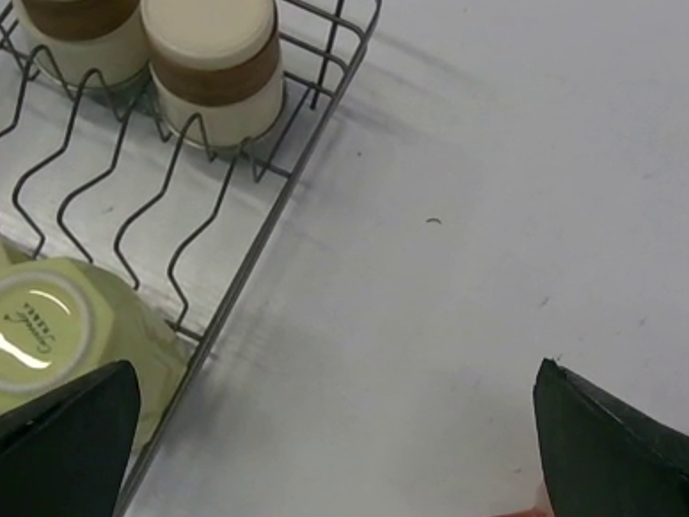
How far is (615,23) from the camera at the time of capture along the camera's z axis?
0.487m

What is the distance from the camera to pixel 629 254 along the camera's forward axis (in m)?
0.434

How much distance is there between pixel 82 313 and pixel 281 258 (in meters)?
0.167

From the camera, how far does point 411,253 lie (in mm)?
428

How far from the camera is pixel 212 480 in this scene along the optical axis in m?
0.380

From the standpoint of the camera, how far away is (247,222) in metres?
0.428

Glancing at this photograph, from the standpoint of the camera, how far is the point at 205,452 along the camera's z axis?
38.5 centimetres

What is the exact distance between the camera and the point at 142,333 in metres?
0.296

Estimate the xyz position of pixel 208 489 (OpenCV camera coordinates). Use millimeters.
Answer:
(-75, 127, 379)

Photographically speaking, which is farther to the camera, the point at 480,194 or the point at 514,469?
the point at 480,194

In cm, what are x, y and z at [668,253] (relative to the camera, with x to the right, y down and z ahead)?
(20.5, -0.3, 43.6)

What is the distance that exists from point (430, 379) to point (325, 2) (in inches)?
10.35

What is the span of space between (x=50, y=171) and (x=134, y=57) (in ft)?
0.293

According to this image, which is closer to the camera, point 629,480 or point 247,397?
point 629,480

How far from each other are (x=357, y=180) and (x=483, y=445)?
0.583 ft

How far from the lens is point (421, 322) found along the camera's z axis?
414 mm

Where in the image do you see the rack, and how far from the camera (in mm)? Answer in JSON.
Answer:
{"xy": [281, 173], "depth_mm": 433}

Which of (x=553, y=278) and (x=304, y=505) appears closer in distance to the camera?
(x=304, y=505)
